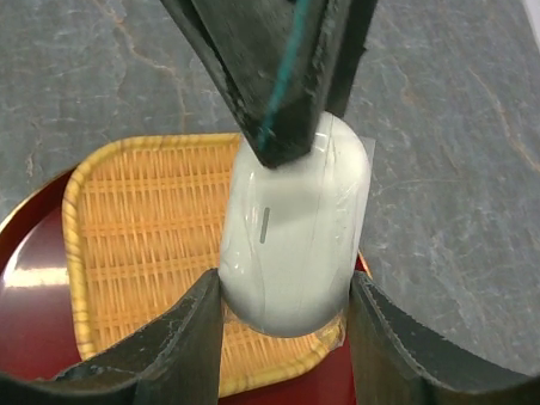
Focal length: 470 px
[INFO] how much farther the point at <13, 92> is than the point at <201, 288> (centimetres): 25
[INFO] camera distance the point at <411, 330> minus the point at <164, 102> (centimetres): -33
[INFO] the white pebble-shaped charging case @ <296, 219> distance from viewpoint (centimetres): 12
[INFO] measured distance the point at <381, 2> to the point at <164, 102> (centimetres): 33
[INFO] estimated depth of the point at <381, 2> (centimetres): 59
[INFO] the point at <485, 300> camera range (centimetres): 46
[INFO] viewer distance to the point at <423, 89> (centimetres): 55
